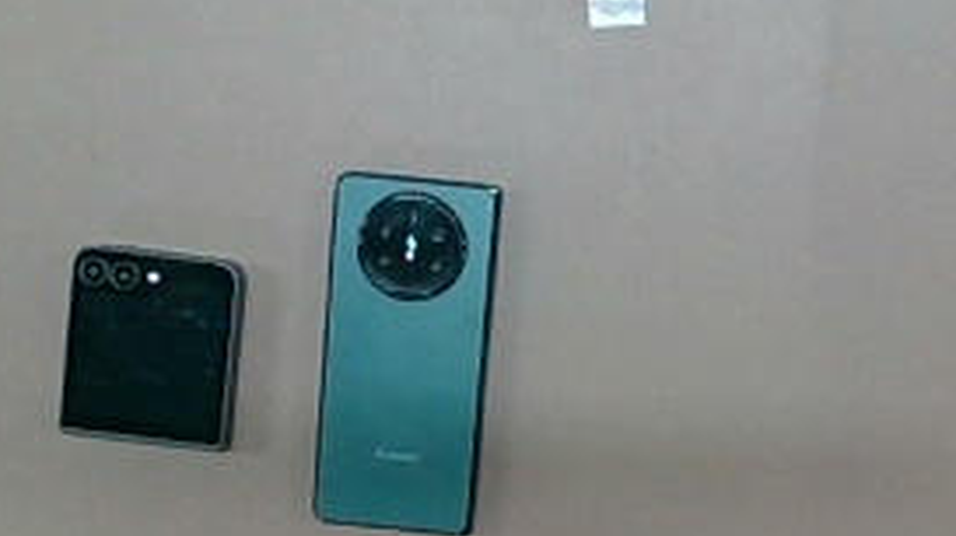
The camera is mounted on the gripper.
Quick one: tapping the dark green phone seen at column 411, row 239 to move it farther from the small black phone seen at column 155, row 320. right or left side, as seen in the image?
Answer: left
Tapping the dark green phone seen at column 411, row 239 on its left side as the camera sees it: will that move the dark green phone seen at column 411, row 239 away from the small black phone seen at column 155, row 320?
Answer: yes
